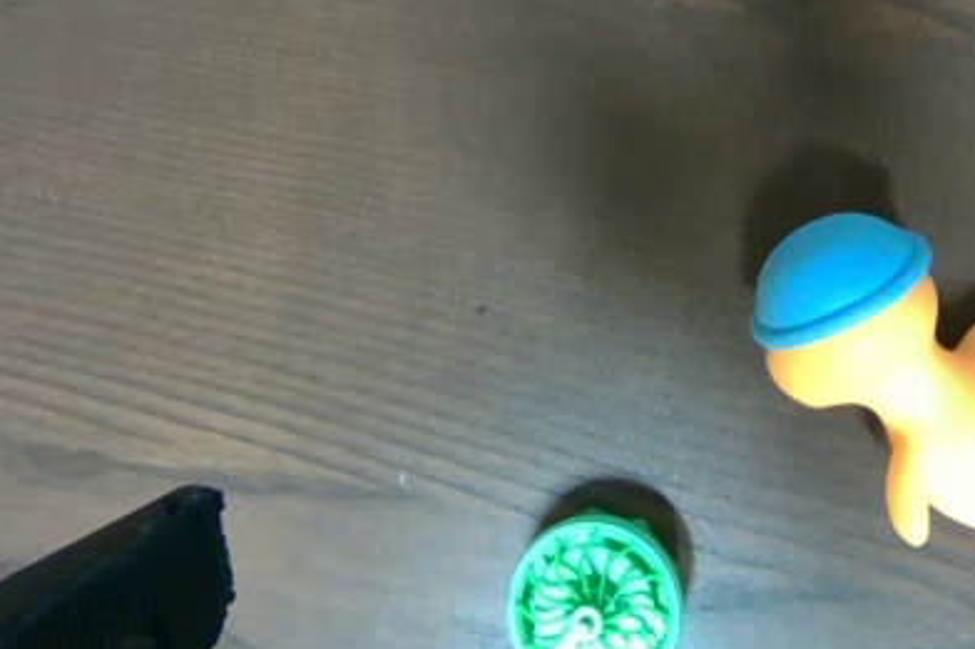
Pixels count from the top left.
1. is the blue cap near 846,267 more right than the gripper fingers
Yes.
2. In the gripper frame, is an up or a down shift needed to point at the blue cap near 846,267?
Down.
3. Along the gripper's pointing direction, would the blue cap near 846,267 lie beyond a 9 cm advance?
Yes.
